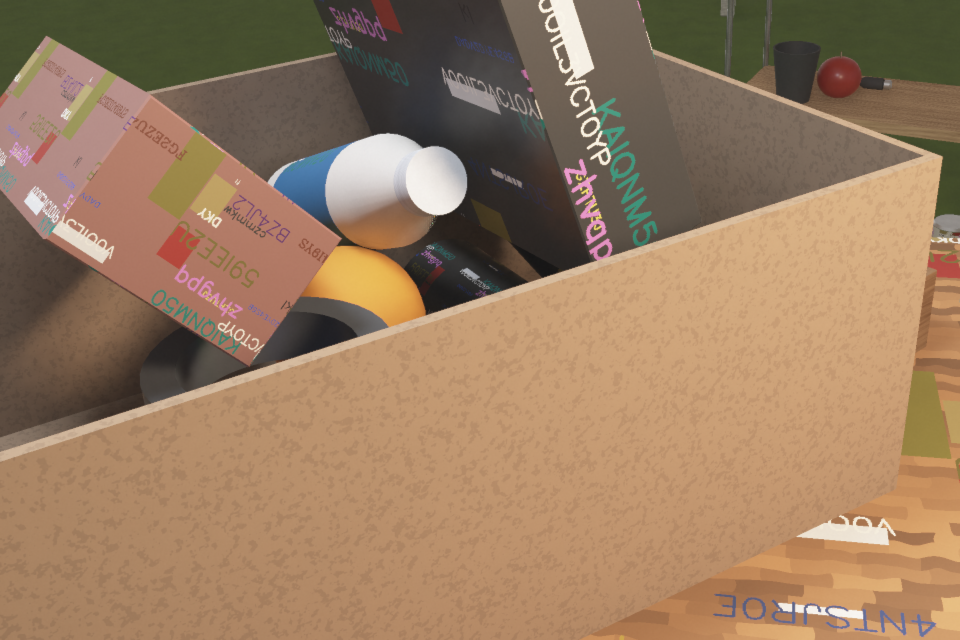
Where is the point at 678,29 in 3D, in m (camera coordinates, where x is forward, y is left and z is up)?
(3.670, -0.577, 0.845)

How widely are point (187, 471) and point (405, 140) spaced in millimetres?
245

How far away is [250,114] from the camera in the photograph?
0.68 m

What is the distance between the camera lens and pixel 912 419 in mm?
656

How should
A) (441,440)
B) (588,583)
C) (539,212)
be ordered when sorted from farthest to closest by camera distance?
(539,212)
(588,583)
(441,440)

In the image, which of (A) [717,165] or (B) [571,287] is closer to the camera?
(B) [571,287]

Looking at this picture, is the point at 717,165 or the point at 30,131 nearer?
the point at 30,131

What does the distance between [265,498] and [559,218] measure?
0.638 ft

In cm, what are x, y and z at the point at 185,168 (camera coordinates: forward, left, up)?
(46.7, 10.9, 5.6)

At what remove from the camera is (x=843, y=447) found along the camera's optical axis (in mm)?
569

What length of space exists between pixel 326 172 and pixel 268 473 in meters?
0.23

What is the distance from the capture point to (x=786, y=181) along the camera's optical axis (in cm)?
60.3

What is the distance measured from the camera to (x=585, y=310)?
17.82 inches

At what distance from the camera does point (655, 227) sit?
55.0cm

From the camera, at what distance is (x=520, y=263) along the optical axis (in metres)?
0.81

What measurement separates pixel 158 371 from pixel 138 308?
7.21 inches

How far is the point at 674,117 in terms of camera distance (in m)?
0.66

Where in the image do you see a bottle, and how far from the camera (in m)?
(376,189), 0.569 m
